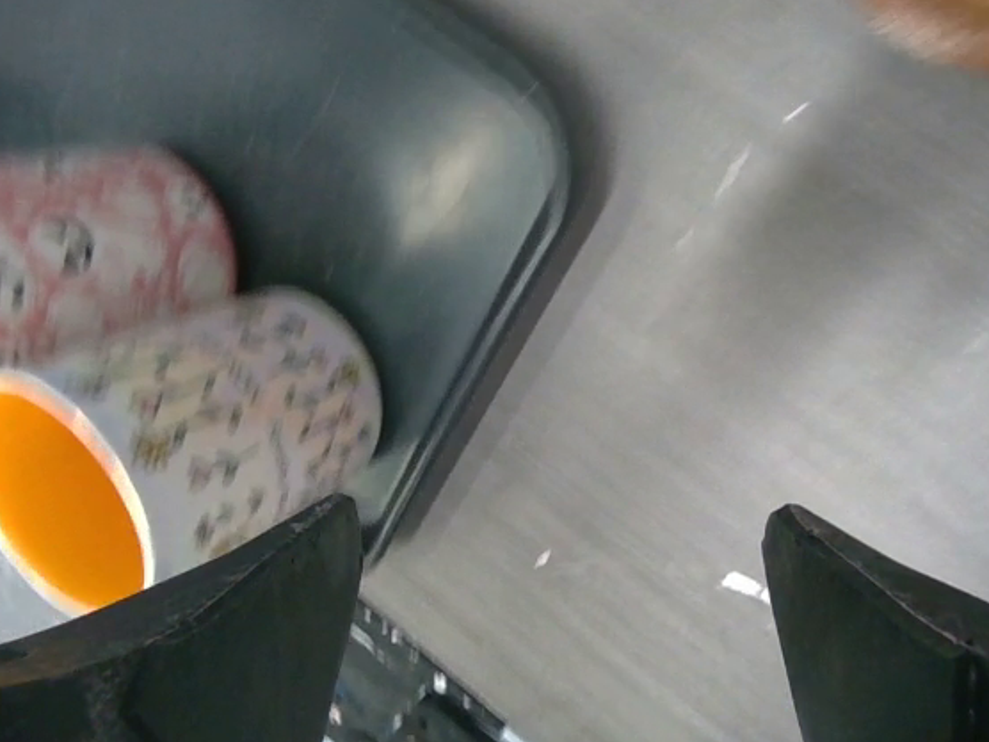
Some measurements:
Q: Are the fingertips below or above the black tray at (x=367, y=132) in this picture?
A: below
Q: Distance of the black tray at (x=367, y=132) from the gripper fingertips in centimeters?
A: 19.6
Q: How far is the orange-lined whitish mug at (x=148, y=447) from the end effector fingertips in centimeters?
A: 14.7
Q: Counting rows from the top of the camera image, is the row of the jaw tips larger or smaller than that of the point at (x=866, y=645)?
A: smaller
